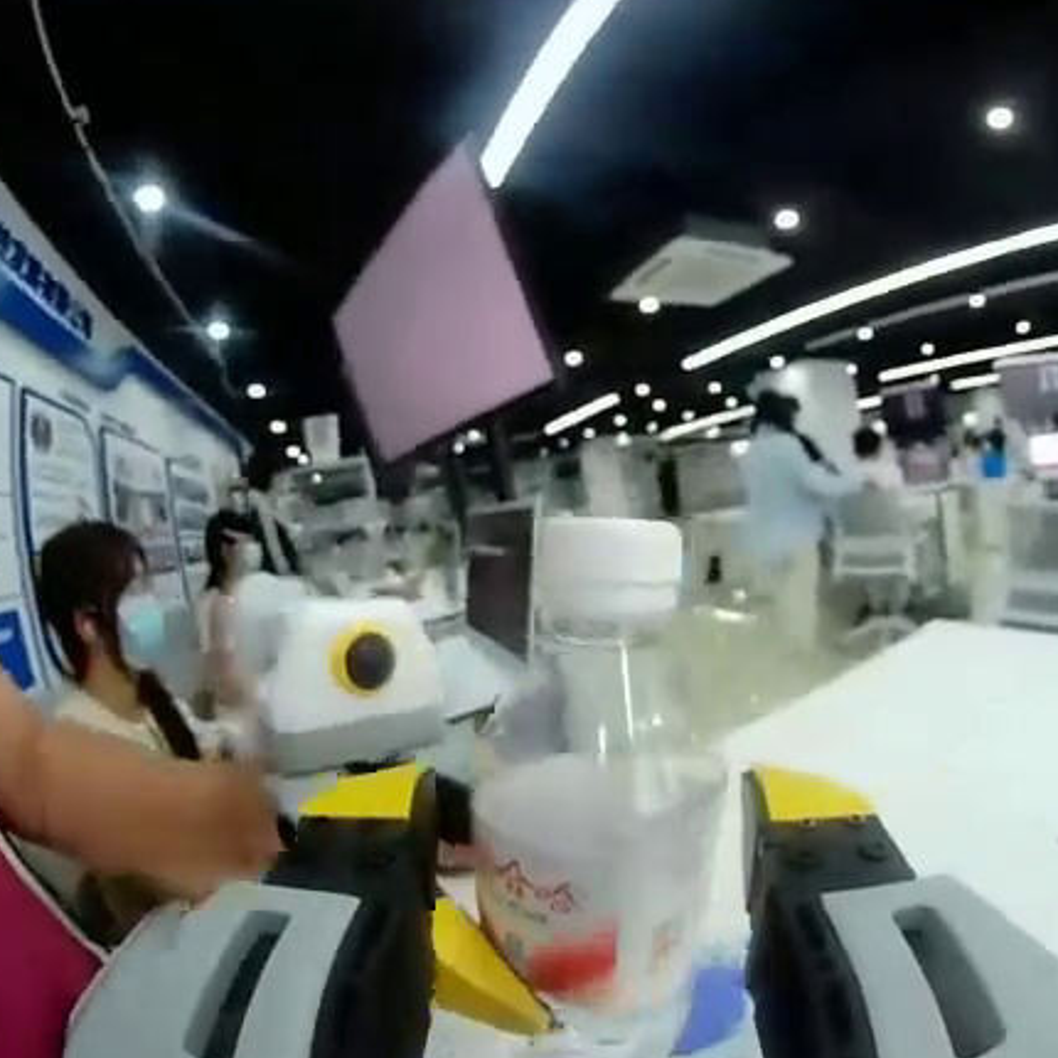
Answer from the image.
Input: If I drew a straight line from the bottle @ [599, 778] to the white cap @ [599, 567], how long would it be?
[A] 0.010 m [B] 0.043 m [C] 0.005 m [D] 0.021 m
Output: [B]
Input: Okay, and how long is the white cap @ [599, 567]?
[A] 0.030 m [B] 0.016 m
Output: [A]
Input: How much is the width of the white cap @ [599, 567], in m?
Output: 0.019 m
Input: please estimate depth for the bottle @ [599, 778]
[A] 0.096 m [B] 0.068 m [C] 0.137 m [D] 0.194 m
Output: [A]
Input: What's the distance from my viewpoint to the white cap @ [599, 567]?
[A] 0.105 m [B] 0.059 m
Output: [A]
